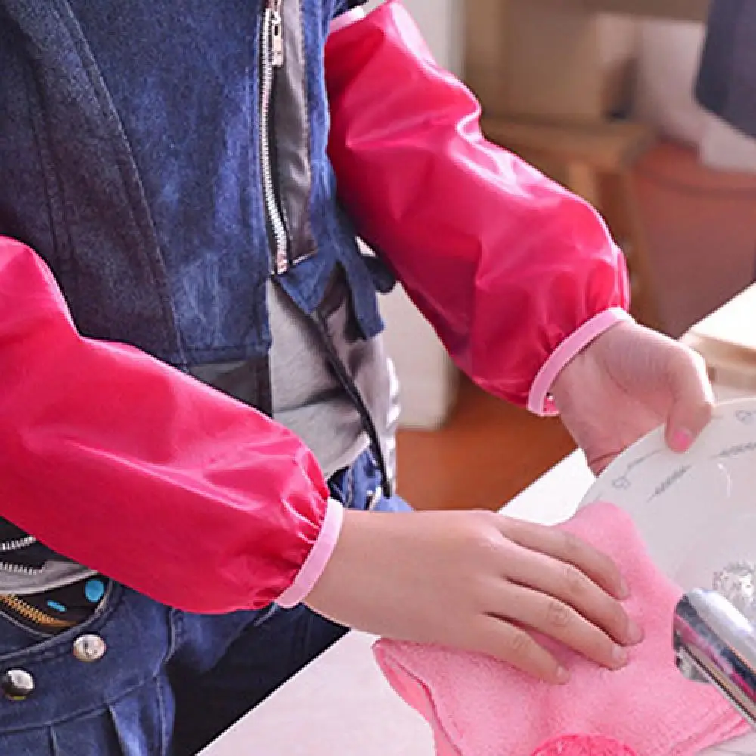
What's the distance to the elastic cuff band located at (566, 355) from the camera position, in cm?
110.3 cm
